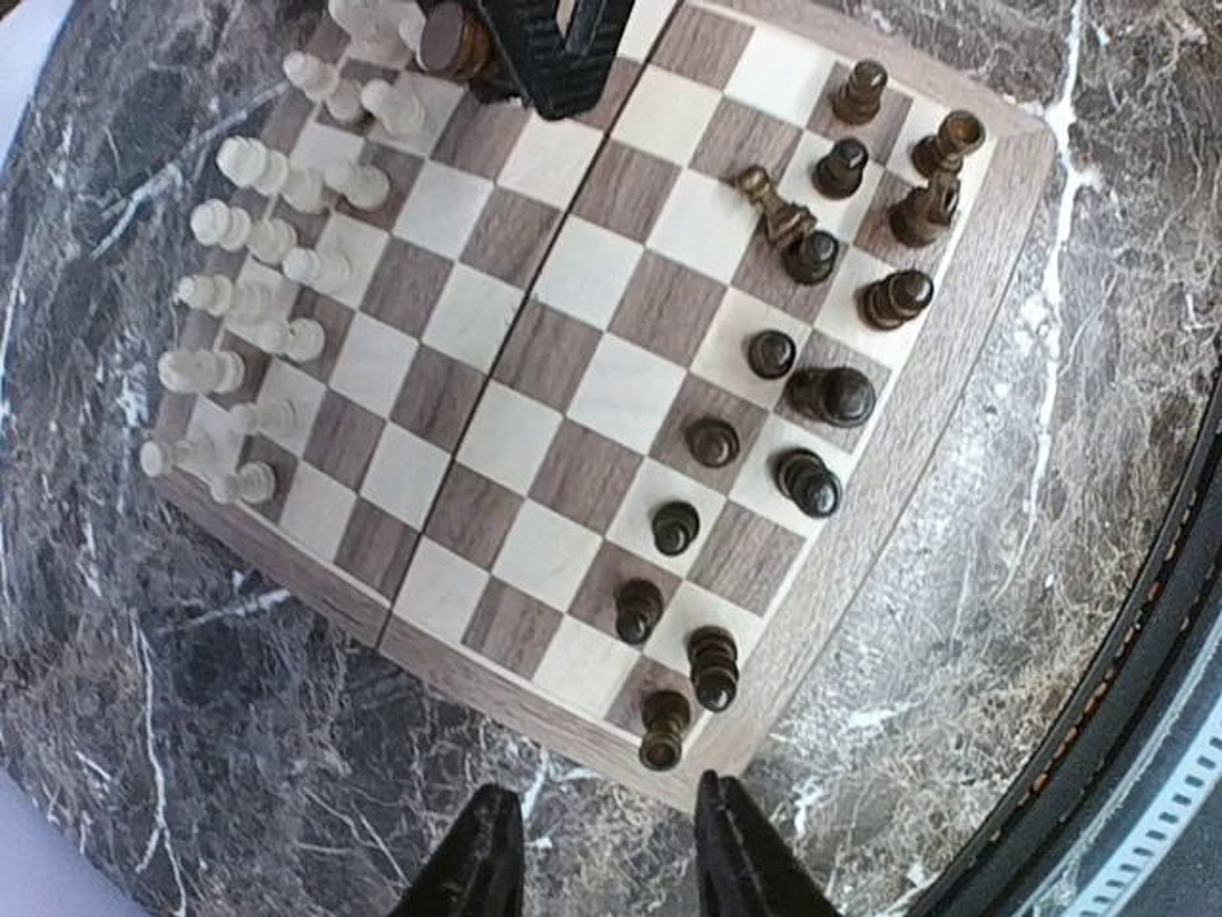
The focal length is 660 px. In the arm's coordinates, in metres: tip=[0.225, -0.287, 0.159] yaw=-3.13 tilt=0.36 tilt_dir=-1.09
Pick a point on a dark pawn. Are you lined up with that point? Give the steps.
Dark pawn: pixel (711, 644)
Spot straight below the gripper: (669, 588)
Error right in the picture ≈ 0.014 m
Error up in the picture ≈ -0.015 m
Picture right, in the arm's axes = (cos(yaw), sin(yaw)) = (cos(-3.13), sin(-3.13)) = (-1.000, -0.012)
Picture up, in the arm's axes = (-sin(yaw), cos(yaw)) = (0.012, -1.000)
Move = error right × picture right + error up × picture up = 0.014 × (-1.000, -0.012) + (-0.015) × (0.012, -1.000) = (-0.014, 0.015) m
Goal = tip + move = (0.225, -0.287) + (-0.014, 0.015) = (0.211, -0.272) m
Length of the move = √((-0.014)² + 0.015²) = 0.021 m
Lined up (within 0.02 m)? 0.021 ≥ 0.02, so no
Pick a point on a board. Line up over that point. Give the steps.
Board: pixel (562, 285)
Spot straight below the gripper: (669, 588)
Error right in the picture ≈ -0.034 m
Error up in the picture ≈ 0.099 m
Picture right, in the arm's axes = (cos(yaw), sin(yaw)) = (cos(-3.13), sin(-3.13)) = (-1.000, -0.012)
Picture up, in the arm's axes = (-sin(yaw), cos(yaw)) = (0.012, -1.000)
Move = error right × picture right + error up × picture up = -0.034 × (-1.000, -0.012) + 0.099 × (0.012, -1.000) = (0.035, -0.099) m
Goal = tip + move = (0.225, -0.287) + (0.035, -0.099) = (0.260, -0.386) m
Length of the move = √(0.035² + (-0.099)²) = 0.105 m
Lined up already (within 0.02 m)? 0.105 ≥ 0.02, so no
